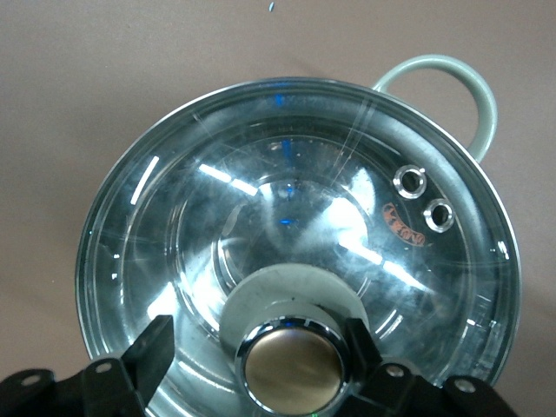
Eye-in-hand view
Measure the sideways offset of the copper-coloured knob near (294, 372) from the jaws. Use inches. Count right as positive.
+0.6

